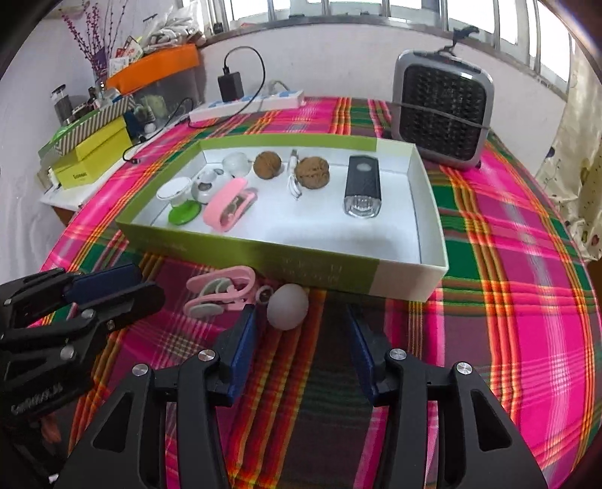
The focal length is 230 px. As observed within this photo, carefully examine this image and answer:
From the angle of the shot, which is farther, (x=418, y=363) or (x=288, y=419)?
(x=288, y=419)

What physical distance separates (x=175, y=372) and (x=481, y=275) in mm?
190

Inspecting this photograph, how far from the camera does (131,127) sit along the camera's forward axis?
1.488 ft

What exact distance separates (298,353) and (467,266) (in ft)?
0.433

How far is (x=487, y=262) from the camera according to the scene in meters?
0.136

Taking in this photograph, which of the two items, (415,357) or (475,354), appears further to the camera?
(475,354)

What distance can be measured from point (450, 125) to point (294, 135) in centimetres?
16.9

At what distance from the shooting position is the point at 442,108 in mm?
173

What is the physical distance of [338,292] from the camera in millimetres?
137

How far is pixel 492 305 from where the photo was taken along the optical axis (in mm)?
115

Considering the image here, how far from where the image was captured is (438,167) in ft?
0.722

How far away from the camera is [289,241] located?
16.5 cm

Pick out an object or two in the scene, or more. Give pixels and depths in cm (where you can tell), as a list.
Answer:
- grey heater (442, 113): 17.5 cm
- pink clip (222, 292): 12.9 cm
- black bike light (362, 186): 16.3 cm
- orange bin (154, 66)
- pink case (230, 203): 16.7 cm
- white ball (288, 307): 11.2 cm

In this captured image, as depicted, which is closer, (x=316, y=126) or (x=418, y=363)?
(x=418, y=363)

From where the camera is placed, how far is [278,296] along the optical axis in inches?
4.48

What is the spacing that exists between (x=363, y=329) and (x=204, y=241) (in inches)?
3.94

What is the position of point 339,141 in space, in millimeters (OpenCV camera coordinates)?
(38, -106, 202)

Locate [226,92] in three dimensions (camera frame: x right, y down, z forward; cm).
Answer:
(-15.4, -33.8, 38.7)
